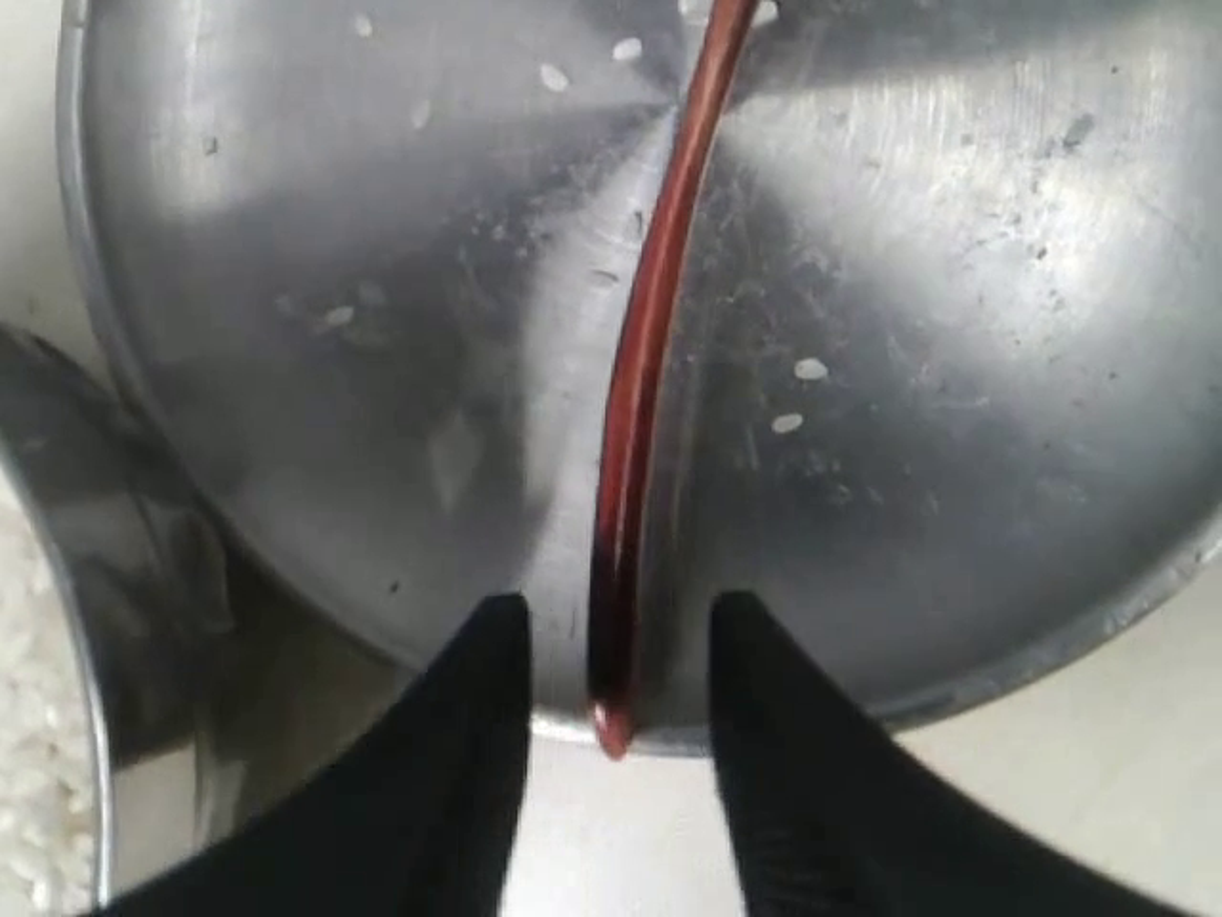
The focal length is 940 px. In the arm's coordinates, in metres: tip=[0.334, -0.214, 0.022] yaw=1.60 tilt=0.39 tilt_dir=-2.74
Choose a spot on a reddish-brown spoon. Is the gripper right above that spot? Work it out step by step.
Reddish-brown spoon: pixel (652, 304)
Where the gripper would land: (636, 636)
Gap right in the image: about 0.000 m
Gap up in the image: about 0.050 m
Image right, in the arm's axes = (cos(yaw), sin(yaw)) = (cos(1.60), sin(1.60)) = (-0.029, 1.000)
Image up, in the arm's axes = (-sin(yaw), cos(yaw)) = (-1.000, -0.029)
Move = gap right * image right + gap up * image up = 0.000 * (-0.029, 1.000) + 0.050 * (-1.000, -0.029) = (-0.050, -0.001) m
Goal = tip + move = (0.334, -0.214) + (-0.050, -0.001) = (0.284, -0.215) m
Length of the move = sqrt((-0.050)^2 + (-0.001)^2) = 0.050 m
Lined up (within 0.02 m)? 0.050 >= 0.02, so no
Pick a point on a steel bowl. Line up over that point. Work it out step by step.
Steel bowl: pixel (138, 562)
Where the gripper would land: (636, 636)
Gap right in the image: about -0.058 m
Gap up in the image: about 0.015 m
Image right, in the arm's axes = (cos(yaw), sin(yaw)) = (cos(1.60), sin(1.60)) = (-0.029, 1.000)
Image up, in the arm's axes = (-sin(yaw), cos(yaw)) = (-1.000, -0.029)
Move = gap right * image right + gap up * image up = -0.058 * (-0.029, 1.000) + 0.015 * (-1.000, -0.029) = (-0.013, -0.058) m
Goal = tip + move = (0.334, -0.214) + (-0.013, -0.058) = (0.321, -0.272) m
Length of the move = sqrt((-0.013)^2 + (-0.058)^2) = 0.059 m
Lined up before the move (within 0.02 m)? 0.059 >= 0.02, so no
